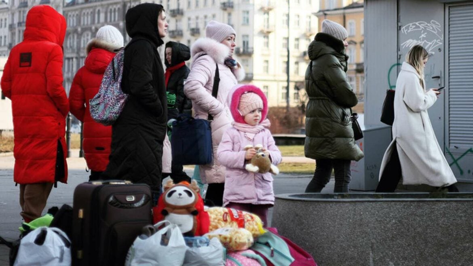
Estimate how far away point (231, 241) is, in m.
6.69
